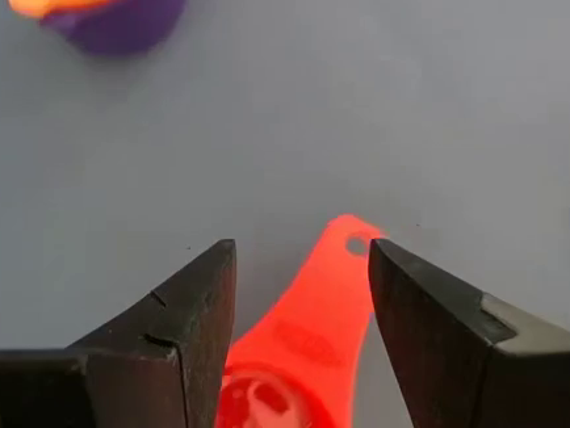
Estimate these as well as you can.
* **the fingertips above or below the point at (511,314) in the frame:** above
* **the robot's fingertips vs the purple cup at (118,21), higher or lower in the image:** lower
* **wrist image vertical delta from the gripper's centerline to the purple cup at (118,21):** up: 5.9 centimeters
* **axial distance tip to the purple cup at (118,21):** 11.3 centimeters
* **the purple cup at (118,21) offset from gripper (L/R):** left: 7.9 centimeters
